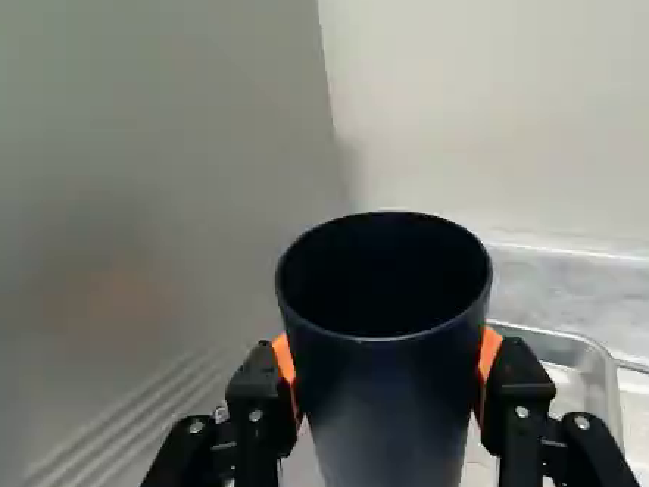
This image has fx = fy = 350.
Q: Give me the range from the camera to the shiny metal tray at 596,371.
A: 23.5 cm, roughly.
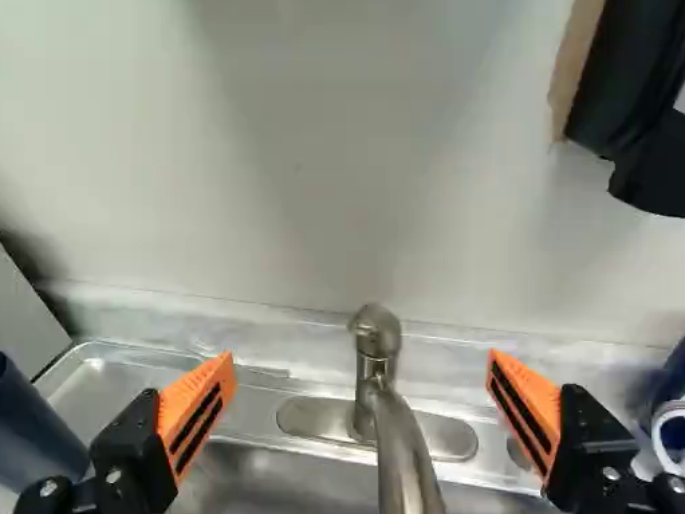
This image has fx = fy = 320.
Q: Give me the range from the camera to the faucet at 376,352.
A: 30.2 cm, roughly.
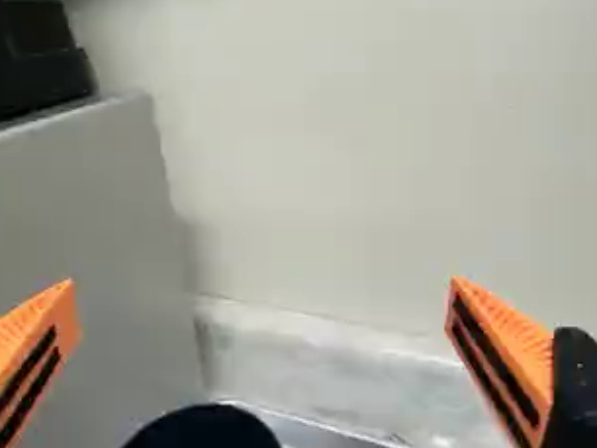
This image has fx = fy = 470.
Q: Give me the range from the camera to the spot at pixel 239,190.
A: 42.5 cm, roughly.
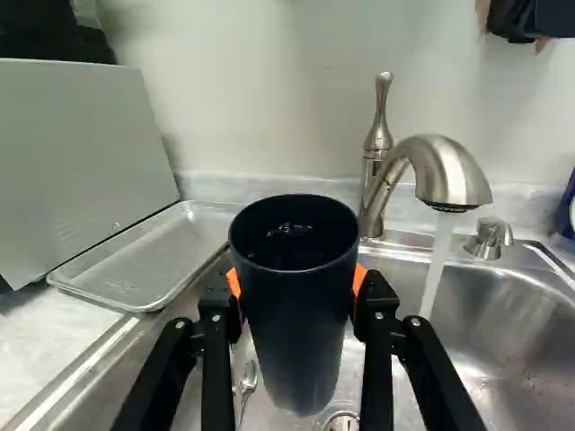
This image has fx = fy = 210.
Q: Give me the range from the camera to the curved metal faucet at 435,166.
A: 17.5 cm, roughly.
